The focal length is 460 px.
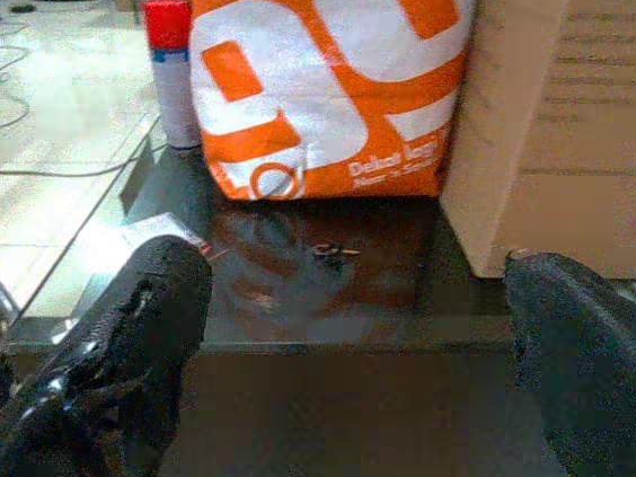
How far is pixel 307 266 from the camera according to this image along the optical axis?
0.441m

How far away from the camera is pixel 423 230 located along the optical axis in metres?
0.485

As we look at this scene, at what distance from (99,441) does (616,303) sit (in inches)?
3.15

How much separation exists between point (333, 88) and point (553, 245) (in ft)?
0.807

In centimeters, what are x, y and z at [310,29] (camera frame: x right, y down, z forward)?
(-0.7, -18.9, 40.8)

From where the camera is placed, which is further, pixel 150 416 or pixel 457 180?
pixel 457 180

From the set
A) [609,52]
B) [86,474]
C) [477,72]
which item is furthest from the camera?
[477,72]

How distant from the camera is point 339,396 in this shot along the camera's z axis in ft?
1.318

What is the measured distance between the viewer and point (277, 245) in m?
0.466

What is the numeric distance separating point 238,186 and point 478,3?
0.303m

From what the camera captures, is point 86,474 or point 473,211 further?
point 473,211

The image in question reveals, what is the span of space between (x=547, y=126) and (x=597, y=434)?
0.306 meters

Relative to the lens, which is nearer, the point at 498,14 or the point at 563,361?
the point at 563,361

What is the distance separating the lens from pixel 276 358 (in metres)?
0.370

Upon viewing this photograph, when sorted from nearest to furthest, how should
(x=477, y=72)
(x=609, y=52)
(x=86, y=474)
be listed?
(x=86, y=474)
(x=609, y=52)
(x=477, y=72)

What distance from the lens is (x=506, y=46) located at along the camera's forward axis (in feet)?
1.189

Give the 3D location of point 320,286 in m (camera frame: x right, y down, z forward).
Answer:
(0.003, 0.044, 0.420)

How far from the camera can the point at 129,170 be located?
1.939ft

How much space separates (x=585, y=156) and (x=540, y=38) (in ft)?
0.311

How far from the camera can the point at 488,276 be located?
0.422 meters

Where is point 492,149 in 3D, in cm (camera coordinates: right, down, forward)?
(15.2, -7.8, 39.2)

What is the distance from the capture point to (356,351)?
36.9 cm

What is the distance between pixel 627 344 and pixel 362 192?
0.444m
